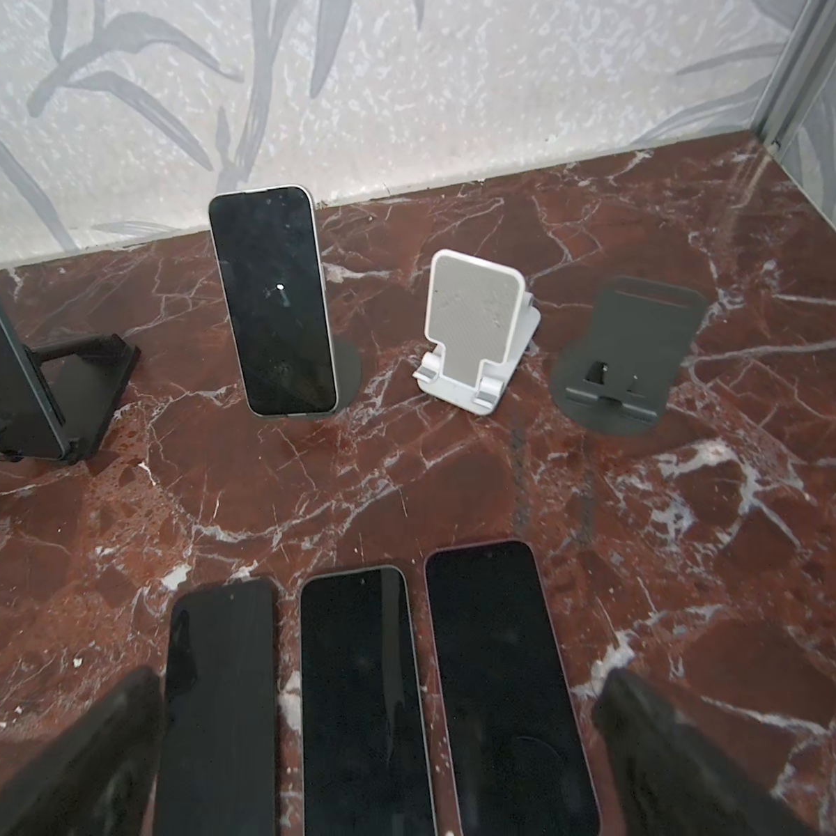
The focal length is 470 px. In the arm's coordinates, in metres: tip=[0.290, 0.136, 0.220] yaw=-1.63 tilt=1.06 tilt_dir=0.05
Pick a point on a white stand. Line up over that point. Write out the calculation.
White stand: at (482, 318)
Where the gripper would land: (438, 728)
Error right in the picture ≈ 0.054 m
Error up in the picture ≈ 0.225 m
Picture right, in the arm's axes = (cos(yaw), sin(yaw)) = (cos(-1.63), sin(-1.63)) = (-0.059, -0.998)
Picture up, in the arm's axes = (-sin(yaw), cos(yaw)) = (0.998, -0.059)
Move = error right × picture right + error up × picture up = 0.054 × (-0.059, -0.998) + 0.225 × (0.998, -0.059) = (0.221, -0.067) m
Goal = tip + move = (0.290, 0.136) + (0.221, -0.067) = (0.511, 0.069) m
Length of the move = √(0.221² + (-0.067)²) = 0.231 m
Already lined up (within 0.02 m)? 0.231 ≥ 0.02, so no
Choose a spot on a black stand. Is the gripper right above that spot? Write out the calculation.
Black stand: at (612, 375)
Where the gripper would land: (438, 728)
Error right in the picture ≈ 0.133 m
Error up in the picture ≈ 0.184 m
Picture right, in the arm's axes = (cos(yaw), sin(yaw)) = (cos(-1.63), sin(-1.63)) = (-0.059, -0.998)
Picture up, in the arm's axes = (-sin(yaw), cos(yaw)) = (0.998, -0.059)
Move = error right × picture right + error up × picture up = 0.133 × (-0.059, -0.998) + 0.184 × (0.998, -0.059) = (0.176, -0.144) m
Goal = tip + move = (0.290, 0.136) + (0.176, -0.144) = (0.466, -0.008) m
Length of the move = √(0.176² + (-0.144)²) = 0.227 m
Lined up (within 0.02 m)? 0.227 ≥ 0.02, so no
